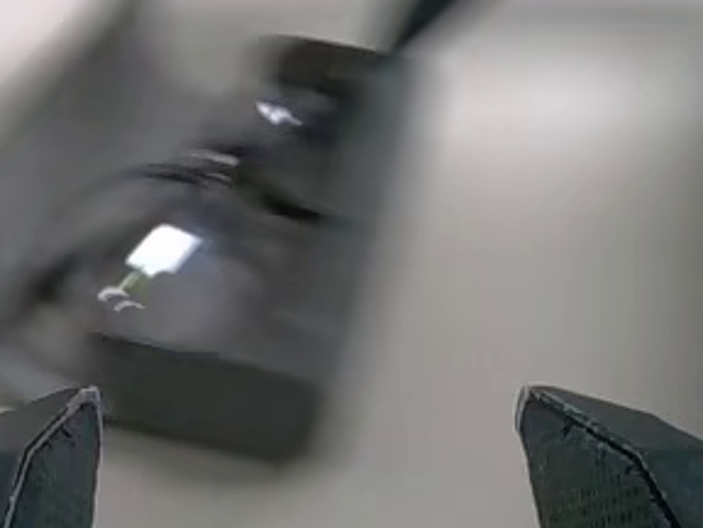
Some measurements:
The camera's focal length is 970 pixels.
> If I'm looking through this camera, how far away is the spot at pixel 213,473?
8.1 in
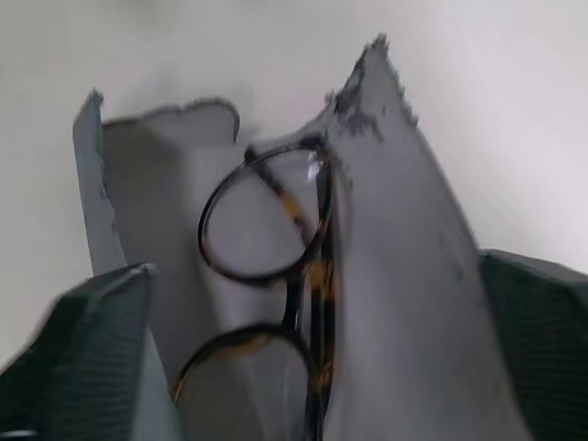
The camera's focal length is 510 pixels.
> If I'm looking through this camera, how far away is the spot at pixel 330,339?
6.2 in
